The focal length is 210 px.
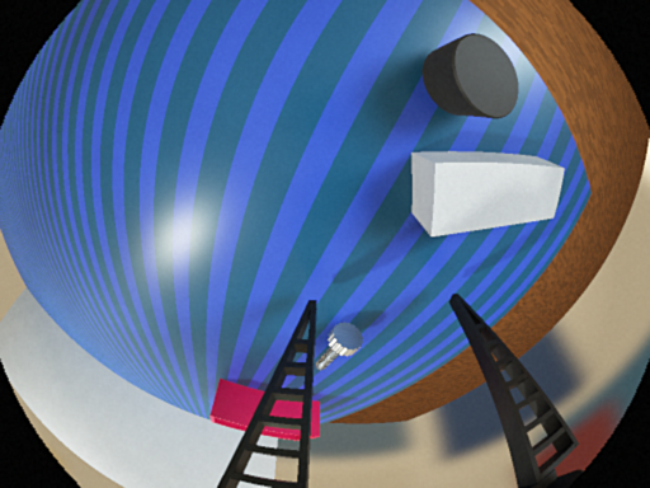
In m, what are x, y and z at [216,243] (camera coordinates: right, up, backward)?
(-0.063, 0.000, -0.114)

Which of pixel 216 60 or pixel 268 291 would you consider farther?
pixel 268 291

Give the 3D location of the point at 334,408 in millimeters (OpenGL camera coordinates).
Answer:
(16, -282, -292)

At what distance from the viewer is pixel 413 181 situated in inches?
3.68

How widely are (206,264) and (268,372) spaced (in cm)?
15.7

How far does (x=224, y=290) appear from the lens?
0.134m

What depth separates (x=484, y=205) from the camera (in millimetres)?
74

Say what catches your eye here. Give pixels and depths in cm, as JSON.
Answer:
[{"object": "bolt", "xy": [342, 342], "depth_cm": 13.3}, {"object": "block", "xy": [481, 189], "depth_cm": 7.1}, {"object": "cylinder", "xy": [471, 78], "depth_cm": 4.5}, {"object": "bin", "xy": [244, 403], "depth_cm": 21.9}]

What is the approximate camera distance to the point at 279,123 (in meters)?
0.081

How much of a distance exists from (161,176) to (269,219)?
0.069 metres

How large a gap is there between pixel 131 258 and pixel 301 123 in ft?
0.536

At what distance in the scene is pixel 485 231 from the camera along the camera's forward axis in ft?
0.357

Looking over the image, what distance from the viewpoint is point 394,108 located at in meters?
0.077

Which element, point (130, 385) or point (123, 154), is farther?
point (130, 385)

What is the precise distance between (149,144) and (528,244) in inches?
10.38

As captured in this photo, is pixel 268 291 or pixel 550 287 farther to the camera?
pixel 550 287

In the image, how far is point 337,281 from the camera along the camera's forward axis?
0.128m

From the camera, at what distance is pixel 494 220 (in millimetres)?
78
